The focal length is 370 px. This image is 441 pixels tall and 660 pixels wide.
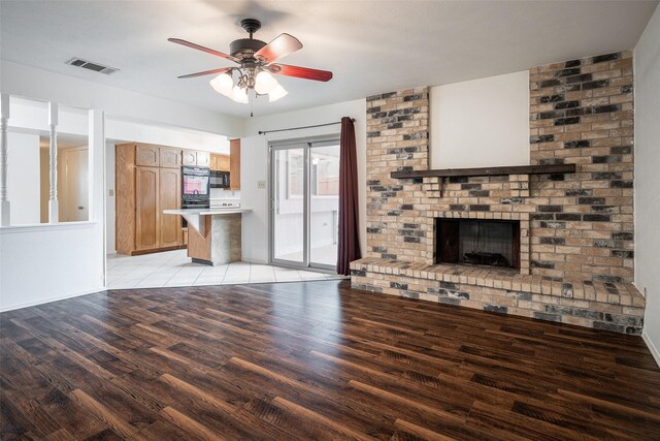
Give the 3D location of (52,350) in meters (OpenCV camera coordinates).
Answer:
(-2.05, 0.96, 2.73)

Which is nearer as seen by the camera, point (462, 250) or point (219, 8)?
point (219, 8)

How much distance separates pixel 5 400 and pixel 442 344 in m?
2.78

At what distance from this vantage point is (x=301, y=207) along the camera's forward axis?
6.07 meters

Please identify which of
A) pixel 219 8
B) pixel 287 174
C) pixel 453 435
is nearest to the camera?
pixel 453 435

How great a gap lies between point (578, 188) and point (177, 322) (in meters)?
4.03

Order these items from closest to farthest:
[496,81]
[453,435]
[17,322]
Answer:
[453,435] < [17,322] < [496,81]

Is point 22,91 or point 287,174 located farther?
point 287,174

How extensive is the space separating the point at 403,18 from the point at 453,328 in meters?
2.56

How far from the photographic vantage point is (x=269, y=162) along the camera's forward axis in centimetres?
627

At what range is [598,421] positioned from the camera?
185cm

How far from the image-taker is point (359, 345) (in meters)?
2.82

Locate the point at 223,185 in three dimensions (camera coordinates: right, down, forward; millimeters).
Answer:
(-2571, -845, 8930)

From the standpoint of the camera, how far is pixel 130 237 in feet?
23.7

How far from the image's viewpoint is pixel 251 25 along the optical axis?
2.88m

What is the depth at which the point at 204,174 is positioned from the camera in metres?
8.44

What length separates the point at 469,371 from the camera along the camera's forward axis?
2.39m

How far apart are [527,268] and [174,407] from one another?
3496 millimetres

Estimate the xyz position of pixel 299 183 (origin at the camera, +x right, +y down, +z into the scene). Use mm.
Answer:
(-494, -603, 6020)

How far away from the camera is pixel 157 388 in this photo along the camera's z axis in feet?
7.15

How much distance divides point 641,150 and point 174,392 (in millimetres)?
3994

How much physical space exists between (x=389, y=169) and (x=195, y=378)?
3464 millimetres

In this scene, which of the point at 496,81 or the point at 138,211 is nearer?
the point at 496,81
